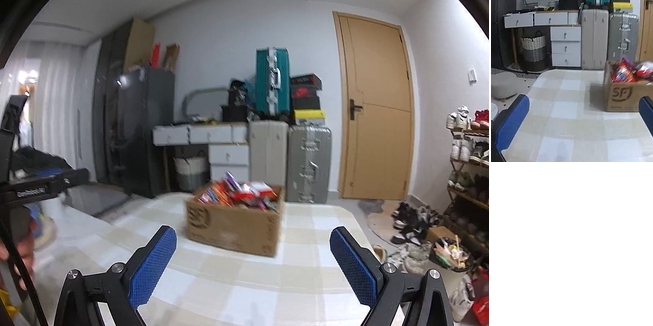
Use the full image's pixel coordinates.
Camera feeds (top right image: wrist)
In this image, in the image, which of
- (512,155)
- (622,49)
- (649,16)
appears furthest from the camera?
(649,16)

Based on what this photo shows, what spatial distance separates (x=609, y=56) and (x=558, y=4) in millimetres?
1195

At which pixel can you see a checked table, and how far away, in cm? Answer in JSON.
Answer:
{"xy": [579, 137], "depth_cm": 39.2}

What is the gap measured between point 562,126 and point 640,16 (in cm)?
261.3

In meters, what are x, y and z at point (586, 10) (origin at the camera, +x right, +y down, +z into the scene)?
(0.179, -0.948, 1.595)

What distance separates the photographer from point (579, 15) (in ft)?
5.535

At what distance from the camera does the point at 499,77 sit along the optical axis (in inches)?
60.11

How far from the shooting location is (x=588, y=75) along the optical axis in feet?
2.463

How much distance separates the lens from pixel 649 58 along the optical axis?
251.2cm

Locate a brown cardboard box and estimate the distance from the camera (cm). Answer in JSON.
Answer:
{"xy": [639, 94], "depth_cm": 43.1}

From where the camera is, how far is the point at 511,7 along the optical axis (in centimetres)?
200.1

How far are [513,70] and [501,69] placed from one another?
34.1 centimetres

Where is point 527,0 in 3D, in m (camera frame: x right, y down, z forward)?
(-0.913, -1.521, 2.120)

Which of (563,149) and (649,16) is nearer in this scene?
(563,149)

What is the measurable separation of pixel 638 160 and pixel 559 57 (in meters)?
1.882

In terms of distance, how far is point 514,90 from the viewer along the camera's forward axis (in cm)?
147.8

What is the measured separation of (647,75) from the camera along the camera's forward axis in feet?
1.515

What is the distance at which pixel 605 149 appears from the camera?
13.53 inches

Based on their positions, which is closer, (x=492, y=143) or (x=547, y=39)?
(x=492, y=143)
